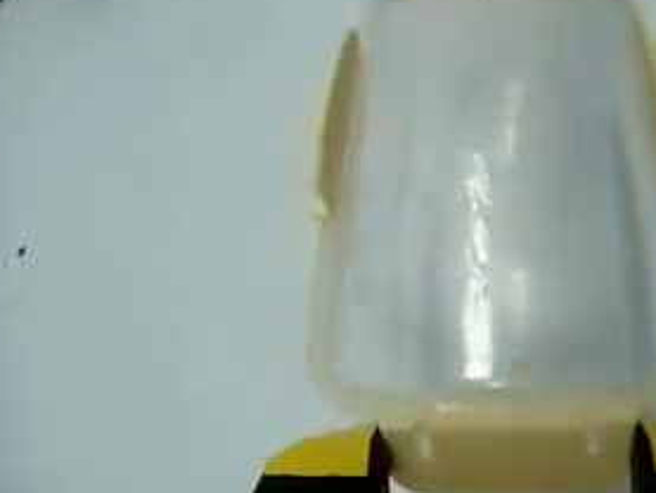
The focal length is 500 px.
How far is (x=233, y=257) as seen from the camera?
1.031 ft

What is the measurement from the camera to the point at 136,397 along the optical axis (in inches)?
12.18

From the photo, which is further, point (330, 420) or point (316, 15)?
point (316, 15)

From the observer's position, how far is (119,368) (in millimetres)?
323

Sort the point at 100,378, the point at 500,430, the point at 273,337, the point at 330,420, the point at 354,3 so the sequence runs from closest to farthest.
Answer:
the point at 500,430 → the point at 330,420 → the point at 273,337 → the point at 100,378 → the point at 354,3

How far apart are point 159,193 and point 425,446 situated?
30.3cm

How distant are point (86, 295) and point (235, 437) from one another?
0.577ft

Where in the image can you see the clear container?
(505,193)

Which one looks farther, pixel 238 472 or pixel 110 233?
pixel 110 233

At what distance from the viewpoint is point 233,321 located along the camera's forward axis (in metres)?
0.297

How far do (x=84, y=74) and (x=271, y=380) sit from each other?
1.387 feet

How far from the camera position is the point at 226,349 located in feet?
0.960

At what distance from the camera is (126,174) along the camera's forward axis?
0.392m

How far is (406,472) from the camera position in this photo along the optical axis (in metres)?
0.120

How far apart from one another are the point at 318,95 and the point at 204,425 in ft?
0.730

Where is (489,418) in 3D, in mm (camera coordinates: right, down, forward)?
(36, 43, 113)

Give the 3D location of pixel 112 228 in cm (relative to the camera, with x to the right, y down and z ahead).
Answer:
(-17.4, -0.9, 37.4)

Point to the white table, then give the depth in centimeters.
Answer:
(114, 264), 35.9 centimeters

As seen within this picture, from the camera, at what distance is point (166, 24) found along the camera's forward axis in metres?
0.466
